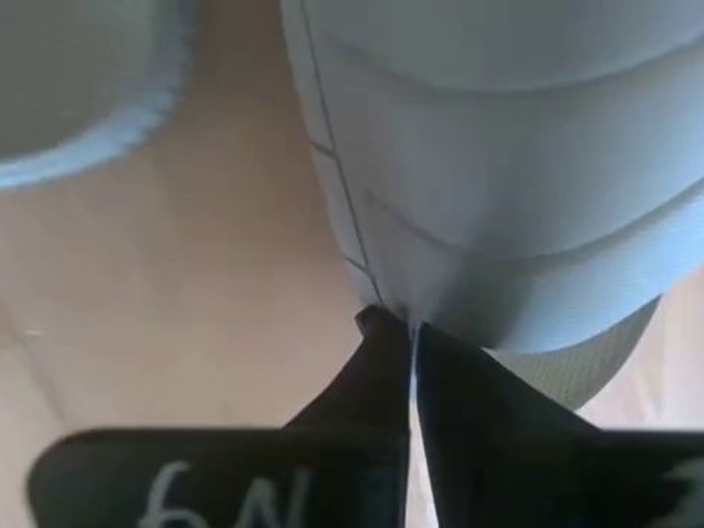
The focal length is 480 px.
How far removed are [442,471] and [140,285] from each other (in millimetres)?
86

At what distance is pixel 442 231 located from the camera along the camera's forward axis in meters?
0.12

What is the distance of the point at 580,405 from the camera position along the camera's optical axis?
0.531 ft

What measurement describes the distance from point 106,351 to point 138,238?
0.107 ft

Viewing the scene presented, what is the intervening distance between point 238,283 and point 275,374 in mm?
30

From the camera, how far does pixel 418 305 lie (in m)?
0.13

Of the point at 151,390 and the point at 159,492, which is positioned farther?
the point at 151,390

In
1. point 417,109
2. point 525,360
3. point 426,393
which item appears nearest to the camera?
point 426,393

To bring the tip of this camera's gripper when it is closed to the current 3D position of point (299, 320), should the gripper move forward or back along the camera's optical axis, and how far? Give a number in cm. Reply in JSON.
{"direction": "forward", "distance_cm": 2.6}

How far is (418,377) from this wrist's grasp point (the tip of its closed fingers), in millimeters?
19

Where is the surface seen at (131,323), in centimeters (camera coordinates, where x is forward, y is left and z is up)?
(12.6, 5.7, -1.5)

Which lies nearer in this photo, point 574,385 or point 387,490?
point 387,490

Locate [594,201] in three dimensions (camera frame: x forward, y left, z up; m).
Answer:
(0.127, -0.066, 0.017)

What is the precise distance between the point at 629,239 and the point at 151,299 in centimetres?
13.1

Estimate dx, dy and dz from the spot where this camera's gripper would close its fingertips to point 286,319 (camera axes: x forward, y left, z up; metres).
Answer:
(0.025, 0.032, 0.003)

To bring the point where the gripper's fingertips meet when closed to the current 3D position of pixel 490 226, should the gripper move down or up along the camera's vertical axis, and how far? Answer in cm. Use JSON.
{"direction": "up", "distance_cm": 2.8}

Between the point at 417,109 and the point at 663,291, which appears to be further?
the point at 663,291

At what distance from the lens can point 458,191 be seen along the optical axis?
0.12 meters

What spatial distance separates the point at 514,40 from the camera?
0.364 ft

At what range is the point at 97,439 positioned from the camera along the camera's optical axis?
0.04 m

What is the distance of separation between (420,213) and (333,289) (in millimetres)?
32

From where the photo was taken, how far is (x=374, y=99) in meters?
0.11

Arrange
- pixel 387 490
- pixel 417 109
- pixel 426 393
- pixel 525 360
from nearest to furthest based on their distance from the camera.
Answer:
pixel 387 490
pixel 426 393
pixel 417 109
pixel 525 360

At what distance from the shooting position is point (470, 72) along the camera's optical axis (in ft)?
0.37

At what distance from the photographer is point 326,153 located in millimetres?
117

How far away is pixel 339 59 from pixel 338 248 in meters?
0.05

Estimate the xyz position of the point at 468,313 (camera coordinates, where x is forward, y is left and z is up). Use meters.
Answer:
(0.131, -0.032, -0.013)
